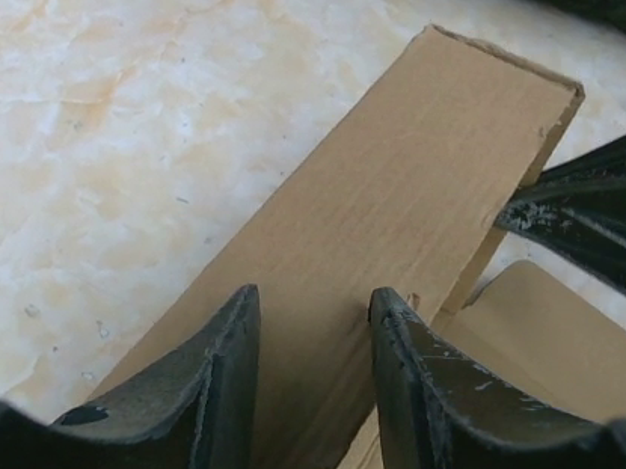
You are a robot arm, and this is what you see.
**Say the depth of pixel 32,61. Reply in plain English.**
38.2 cm or so.

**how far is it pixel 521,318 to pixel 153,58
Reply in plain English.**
Close to 29.8 cm.

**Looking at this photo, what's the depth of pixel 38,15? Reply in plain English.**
Estimated at 39.8 cm.

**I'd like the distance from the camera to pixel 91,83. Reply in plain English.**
The depth is 38.4 cm.

